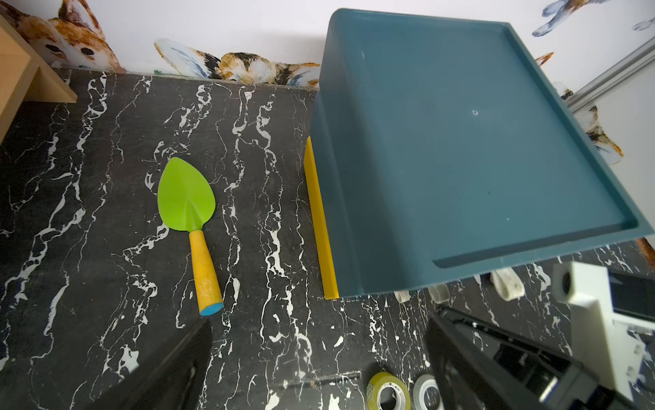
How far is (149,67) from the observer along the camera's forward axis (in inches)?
16.42

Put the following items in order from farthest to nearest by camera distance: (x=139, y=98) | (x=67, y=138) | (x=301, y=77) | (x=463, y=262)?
(x=301, y=77)
(x=139, y=98)
(x=67, y=138)
(x=463, y=262)

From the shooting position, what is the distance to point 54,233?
0.941 ft

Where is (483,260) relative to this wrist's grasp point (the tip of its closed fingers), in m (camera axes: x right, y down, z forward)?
(0.087, -0.020, 0.027)

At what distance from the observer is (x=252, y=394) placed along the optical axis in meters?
0.262

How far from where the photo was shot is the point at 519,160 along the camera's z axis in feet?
0.524

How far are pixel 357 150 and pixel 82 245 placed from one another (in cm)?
35.8

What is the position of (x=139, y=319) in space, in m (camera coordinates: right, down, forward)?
(-0.212, 0.132, 0.269)

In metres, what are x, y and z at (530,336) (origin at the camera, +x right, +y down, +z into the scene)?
(0.316, 0.191, 0.342)

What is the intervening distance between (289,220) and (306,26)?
30.3 centimetres

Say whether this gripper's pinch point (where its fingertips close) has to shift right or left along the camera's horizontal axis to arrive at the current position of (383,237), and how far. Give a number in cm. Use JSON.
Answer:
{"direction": "right", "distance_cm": 3.8}

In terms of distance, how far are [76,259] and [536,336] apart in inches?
25.24

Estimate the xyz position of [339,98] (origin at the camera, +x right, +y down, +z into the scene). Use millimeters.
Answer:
(16, -78, 188)

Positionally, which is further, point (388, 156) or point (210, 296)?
point (210, 296)

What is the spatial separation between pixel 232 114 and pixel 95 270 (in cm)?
27.7

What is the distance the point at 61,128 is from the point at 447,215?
51.1 cm

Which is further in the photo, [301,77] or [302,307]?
[301,77]

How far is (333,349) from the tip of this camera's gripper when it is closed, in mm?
235

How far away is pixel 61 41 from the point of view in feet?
1.204

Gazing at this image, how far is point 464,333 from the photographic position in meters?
0.206

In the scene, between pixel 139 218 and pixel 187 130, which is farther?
pixel 187 130

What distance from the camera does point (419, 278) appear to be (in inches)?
4.54

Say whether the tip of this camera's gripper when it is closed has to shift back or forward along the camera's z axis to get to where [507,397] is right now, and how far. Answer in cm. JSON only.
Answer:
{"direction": "back", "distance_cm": 3.7}

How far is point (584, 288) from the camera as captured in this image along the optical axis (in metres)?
0.177

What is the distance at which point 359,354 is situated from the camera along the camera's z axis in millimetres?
295

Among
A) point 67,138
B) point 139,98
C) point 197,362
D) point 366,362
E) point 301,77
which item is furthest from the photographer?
point 301,77

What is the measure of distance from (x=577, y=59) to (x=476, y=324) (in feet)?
2.092
